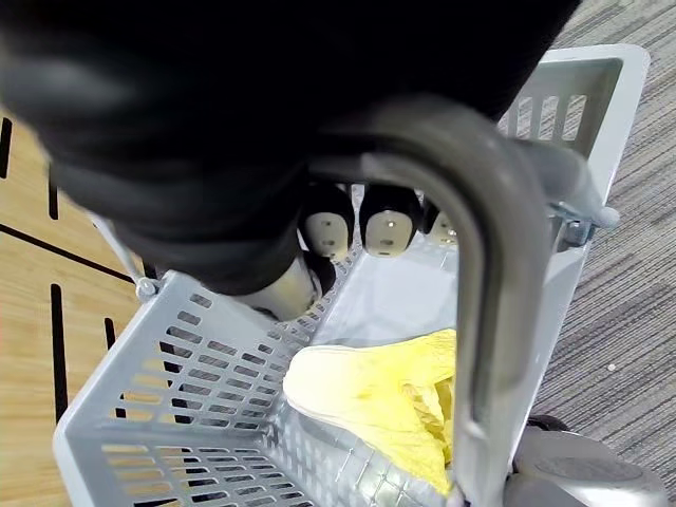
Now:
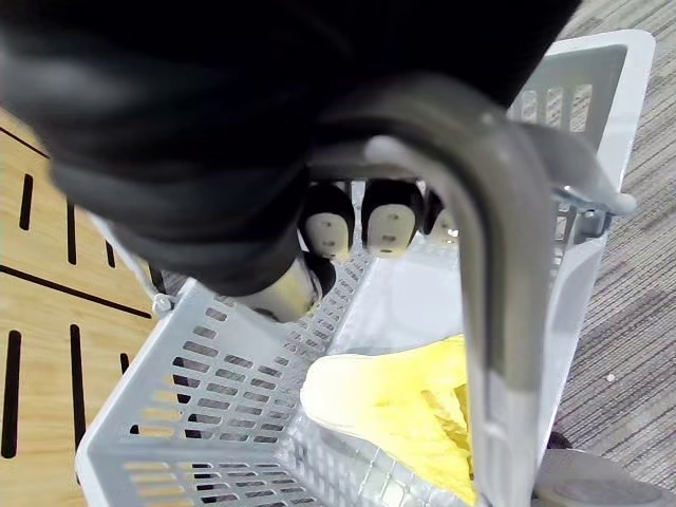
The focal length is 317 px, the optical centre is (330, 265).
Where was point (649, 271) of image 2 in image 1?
[655, 265]
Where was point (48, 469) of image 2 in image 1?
[26, 435]
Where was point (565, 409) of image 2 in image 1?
[564, 396]
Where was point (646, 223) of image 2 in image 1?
[657, 216]
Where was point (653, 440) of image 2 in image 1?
[648, 430]
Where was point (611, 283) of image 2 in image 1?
[617, 274]
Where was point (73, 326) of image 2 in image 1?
[54, 286]
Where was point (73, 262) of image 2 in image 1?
[55, 217]
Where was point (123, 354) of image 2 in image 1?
[107, 319]
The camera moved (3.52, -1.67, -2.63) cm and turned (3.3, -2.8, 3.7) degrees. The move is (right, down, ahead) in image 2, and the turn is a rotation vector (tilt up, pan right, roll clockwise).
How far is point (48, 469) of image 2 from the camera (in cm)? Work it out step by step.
Match in image 1: (26, 435)
Lens distortion: too large to triangulate
Estimated depth ≈ 40.8 cm
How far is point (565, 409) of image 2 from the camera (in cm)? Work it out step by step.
Match in image 1: (564, 396)
Lens distortion: small
Corrected for the turn = (564, 396) rotated by (-3.3, 2.8, -3.7) degrees = (605, 407)
Shift in x = 605 − 565 = 40 px
Pixels from centre = 605 − 330 = 275 px
Depth = (focal length × move right − pixels from centre × move ahead) ÷ shift = (317 × 3.52 − 275 × (-2.63)) ÷ 40 = (1115.84 − (-723.25)) ÷ 40 = 1839.09 ÷ 40 = 46.0 cm
